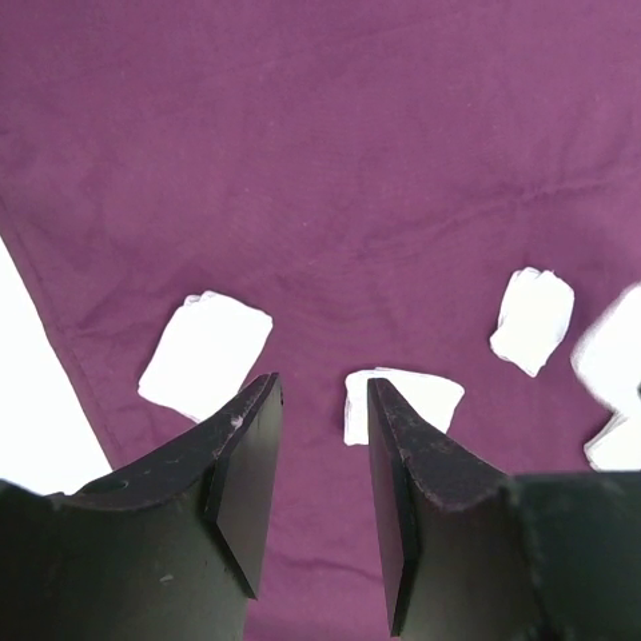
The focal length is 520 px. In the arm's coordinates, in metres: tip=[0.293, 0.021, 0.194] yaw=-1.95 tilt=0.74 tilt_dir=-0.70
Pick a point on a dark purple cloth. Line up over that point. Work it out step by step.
Dark purple cloth: at (349, 166)
Going straight down, the gripper lands at: (252, 301)
Gap right in the picture ≈ 0.061 m
Gap up in the picture ≈ 0.081 m
Picture right, in the arm's axes = (cos(yaw), sin(yaw)) = (cos(-1.95), sin(-1.95)) = (-0.370, -0.929)
Picture up, in the arm's axes = (-sin(yaw), cos(yaw)) = (0.929, -0.370)
Move = gap right · picture right + gap up · picture up = 0.061 · (-0.370, -0.929) + 0.081 · (0.929, -0.370) = (0.053, -0.087) m
Goal = tip + move = (0.293, 0.021) + (0.053, -0.087) = (0.346, -0.066) m
Distance to move = √(0.053² + (-0.087)²) = 0.102 m
Already lined up (within 0.02 m)? 0.102 ≥ 0.02, so no
